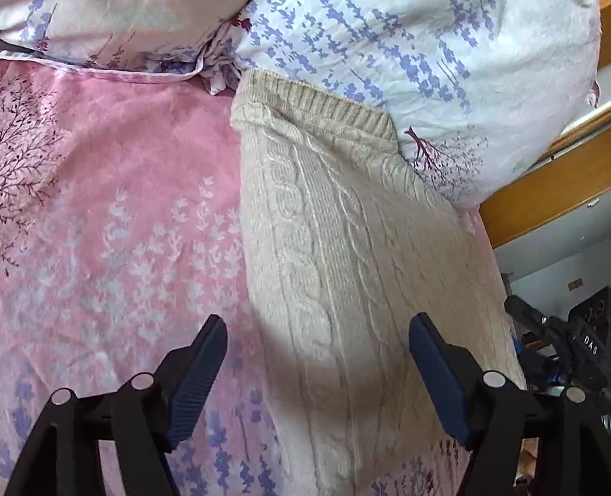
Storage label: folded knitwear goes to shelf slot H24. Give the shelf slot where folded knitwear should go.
slot H24
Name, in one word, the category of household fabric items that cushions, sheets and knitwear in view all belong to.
textiles
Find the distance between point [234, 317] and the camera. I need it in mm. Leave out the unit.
138
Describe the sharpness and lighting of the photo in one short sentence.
The photo is slightly soft, with fairly even indoor light.
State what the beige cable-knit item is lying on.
pink patterned bedsheet
